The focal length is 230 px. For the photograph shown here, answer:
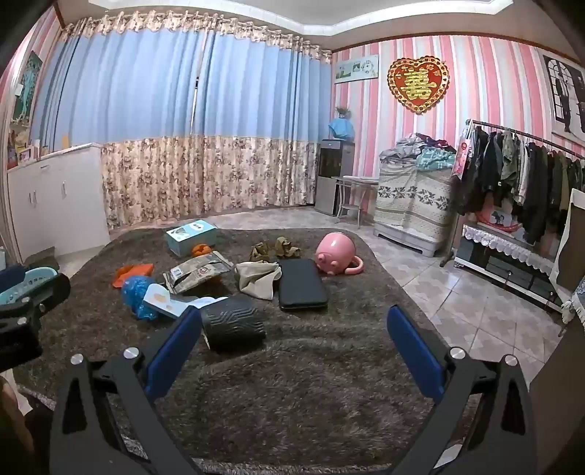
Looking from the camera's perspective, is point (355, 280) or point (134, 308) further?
point (355, 280)

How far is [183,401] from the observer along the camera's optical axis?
174 mm

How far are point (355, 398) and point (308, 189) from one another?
318.2cm

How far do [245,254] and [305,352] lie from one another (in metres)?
0.309

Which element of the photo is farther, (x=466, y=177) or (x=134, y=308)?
(x=466, y=177)

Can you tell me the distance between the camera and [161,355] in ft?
0.215

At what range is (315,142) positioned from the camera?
3028mm

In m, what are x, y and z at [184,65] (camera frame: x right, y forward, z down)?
(-1.184, 1.694, -1.904)

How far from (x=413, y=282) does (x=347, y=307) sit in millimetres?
1368

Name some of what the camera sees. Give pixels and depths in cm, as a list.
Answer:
- black ribbed roll [234, 323]: 25.3 cm
- black flat case [300, 285]: 39.6 cm
- small blue box [190, 232]: 50.6 cm
- pink pig toy [334, 254]: 45.2 cm

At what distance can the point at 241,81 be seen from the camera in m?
2.158

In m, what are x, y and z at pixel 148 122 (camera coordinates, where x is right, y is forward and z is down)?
(-1.498, 1.754, -1.223)

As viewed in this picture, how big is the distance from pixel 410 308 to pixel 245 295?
0.298 metres

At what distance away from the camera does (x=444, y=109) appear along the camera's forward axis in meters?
1.739

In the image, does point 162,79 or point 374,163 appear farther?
point 374,163

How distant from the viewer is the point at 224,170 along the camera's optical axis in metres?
2.501

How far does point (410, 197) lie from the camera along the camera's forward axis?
6.270 feet

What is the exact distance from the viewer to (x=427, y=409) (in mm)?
169
